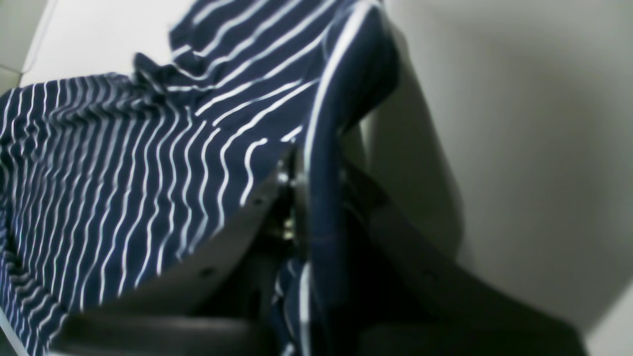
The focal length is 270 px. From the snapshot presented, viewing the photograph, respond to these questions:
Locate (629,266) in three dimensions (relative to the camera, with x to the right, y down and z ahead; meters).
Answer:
(0.137, 0.038, 0.116)

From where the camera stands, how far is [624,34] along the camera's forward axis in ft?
0.415

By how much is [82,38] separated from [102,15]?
0.165 ft

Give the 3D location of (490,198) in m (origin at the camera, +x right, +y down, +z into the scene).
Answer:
(0.091, 0.010, 0.141)

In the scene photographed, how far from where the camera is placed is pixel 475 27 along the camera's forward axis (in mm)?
156

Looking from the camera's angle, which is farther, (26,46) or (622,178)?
(26,46)

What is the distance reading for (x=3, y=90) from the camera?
0.480 meters

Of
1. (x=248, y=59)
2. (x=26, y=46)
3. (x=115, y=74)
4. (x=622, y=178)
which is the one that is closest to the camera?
(x=622, y=178)

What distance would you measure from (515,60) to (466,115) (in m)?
0.038

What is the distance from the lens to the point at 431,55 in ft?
0.539

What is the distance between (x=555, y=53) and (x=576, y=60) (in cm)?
1.0

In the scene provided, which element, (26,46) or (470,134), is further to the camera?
(26,46)

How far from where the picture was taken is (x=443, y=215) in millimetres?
149

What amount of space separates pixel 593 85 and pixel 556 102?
1.6 cm

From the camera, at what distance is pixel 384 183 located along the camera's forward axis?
165 mm

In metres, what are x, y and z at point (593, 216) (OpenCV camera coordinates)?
(0.128, 0.018, 0.123)

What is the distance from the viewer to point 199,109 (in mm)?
226

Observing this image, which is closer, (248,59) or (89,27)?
(248,59)

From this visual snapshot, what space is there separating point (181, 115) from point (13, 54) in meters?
0.515

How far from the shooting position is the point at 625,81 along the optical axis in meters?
0.124

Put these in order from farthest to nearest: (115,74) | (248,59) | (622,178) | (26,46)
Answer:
1. (26,46)
2. (115,74)
3. (248,59)
4. (622,178)

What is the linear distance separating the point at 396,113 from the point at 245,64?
0.397 ft

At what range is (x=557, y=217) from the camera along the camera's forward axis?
5.07 inches
